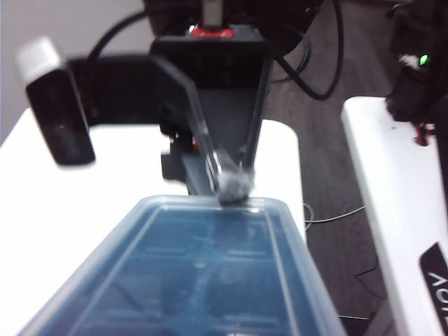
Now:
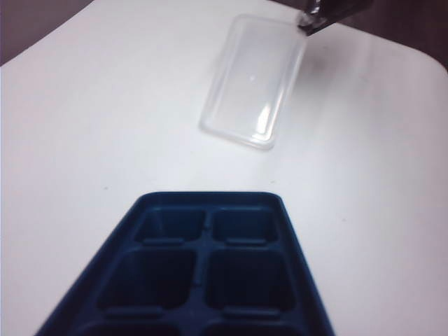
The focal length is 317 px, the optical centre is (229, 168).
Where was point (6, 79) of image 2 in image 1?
out of view
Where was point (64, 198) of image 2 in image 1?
out of view
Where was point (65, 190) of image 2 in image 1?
out of view
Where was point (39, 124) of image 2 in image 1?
out of view
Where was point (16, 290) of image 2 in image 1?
out of view
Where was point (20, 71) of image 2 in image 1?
out of view
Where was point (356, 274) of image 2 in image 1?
out of view
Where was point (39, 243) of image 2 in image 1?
out of view
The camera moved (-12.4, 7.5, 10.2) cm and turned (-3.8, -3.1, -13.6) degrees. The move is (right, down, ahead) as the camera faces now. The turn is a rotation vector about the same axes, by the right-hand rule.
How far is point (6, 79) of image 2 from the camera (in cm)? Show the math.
Same point in image 1: out of view, so can't triangulate
Estimated depth ~ 27.9 cm
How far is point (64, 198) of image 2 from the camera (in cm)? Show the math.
Same point in image 1: out of view, so can't triangulate
Estimated depth ~ 21.6 cm
